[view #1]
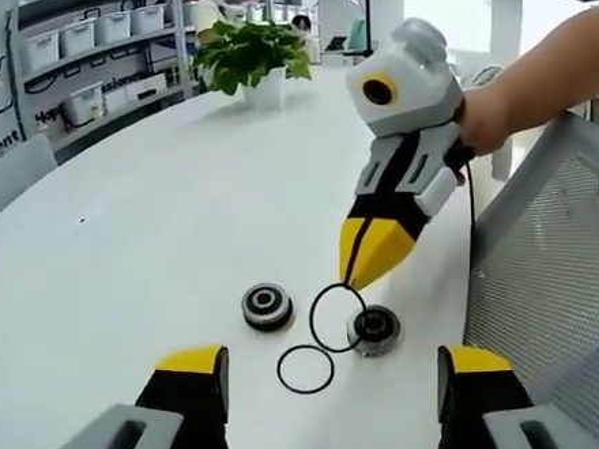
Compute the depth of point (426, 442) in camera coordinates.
14.1 cm

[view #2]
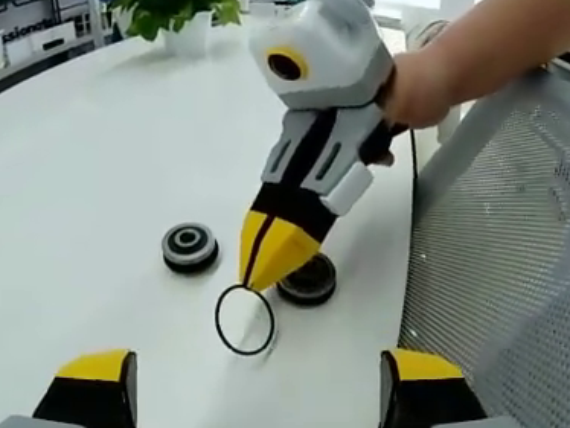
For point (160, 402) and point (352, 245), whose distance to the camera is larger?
Point (352, 245)

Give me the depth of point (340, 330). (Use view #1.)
22.9 cm

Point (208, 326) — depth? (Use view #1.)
24.5 cm

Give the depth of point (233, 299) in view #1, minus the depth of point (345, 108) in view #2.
7.6 cm

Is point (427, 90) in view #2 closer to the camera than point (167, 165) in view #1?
Yes

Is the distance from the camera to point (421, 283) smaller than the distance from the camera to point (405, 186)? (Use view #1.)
No

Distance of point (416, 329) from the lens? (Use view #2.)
22.5 cm

